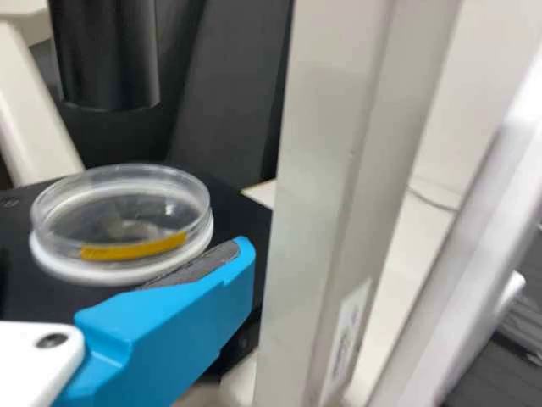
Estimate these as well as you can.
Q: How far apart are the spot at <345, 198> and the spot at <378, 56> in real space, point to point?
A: 3 cm
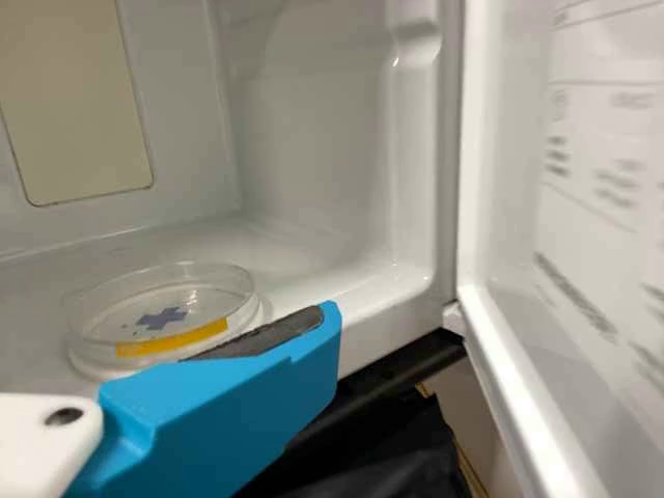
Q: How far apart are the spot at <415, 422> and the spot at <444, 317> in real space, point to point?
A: 6 cm
